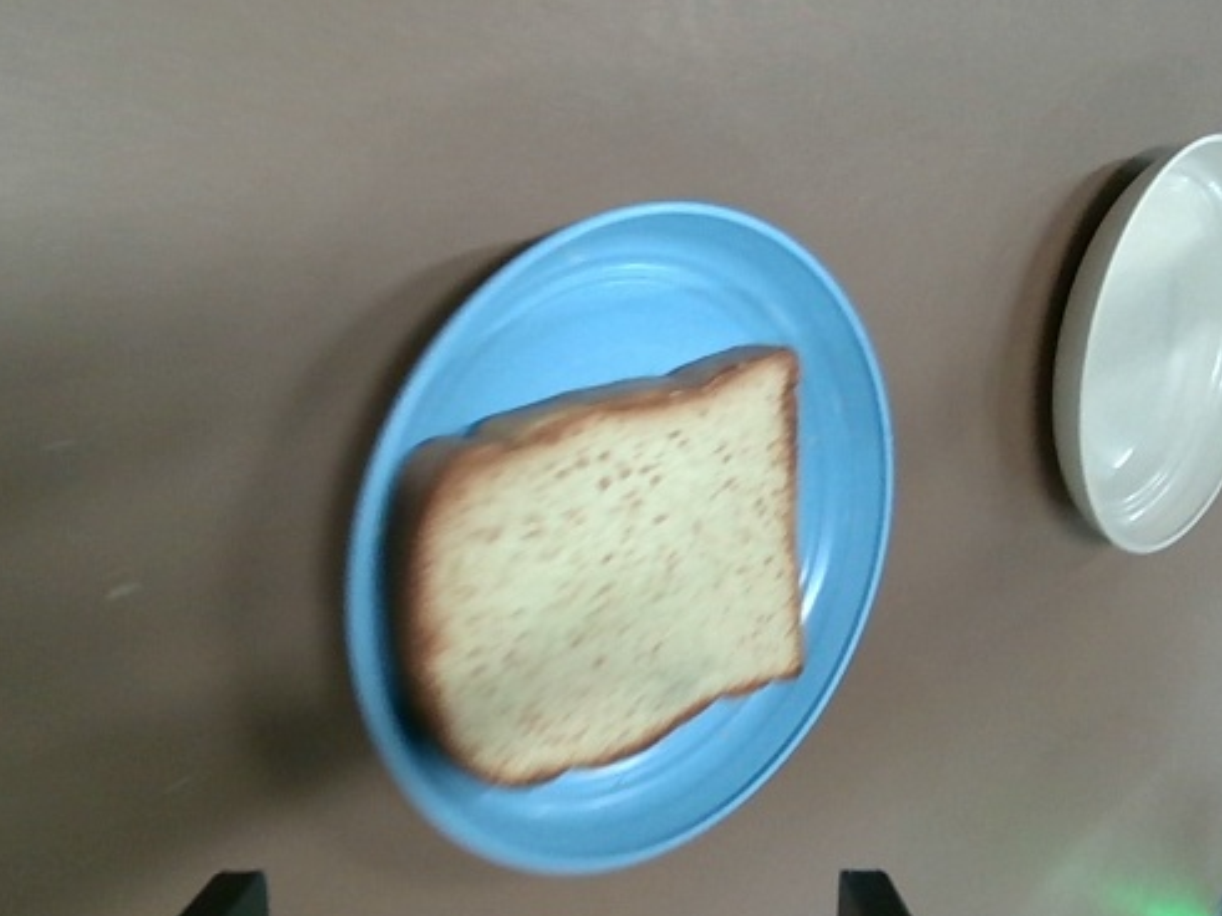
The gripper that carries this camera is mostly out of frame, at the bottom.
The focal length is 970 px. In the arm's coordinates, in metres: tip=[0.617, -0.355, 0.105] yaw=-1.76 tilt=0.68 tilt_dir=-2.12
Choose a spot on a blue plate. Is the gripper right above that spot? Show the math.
Blue plate: pixel (847, 441)
Spot straight below the gripper: (310, 660)
Gap right in the image ≈ 0.184 m
Gap up in the image ≈ 0.033 m
Image right, in the arm's axes = (cos(yaw), sin(yaw)) = (cos(-1.76), sin(-1.76)) = (-0.188, -0.982)
Image up, in the arm's axes = (-sin(yaw), cos(yaw)) = (0.982, -0.188)
Move = gap right · image right + gap up · image up = 0.184 · (-0.188, -0.982) + 0.033 · (0.982, -0.188) = (-0.002, -0.187) m
New position = tip + move = (0.617, -0.355) + (-0.002, -0.187) = (0.615, -0.542) m
Distance to move = √((-0.002)² + (-0.187)²) = 0.187 m
Lined up (within 0.02 m)? 0.187 ≥ 0.02, so no
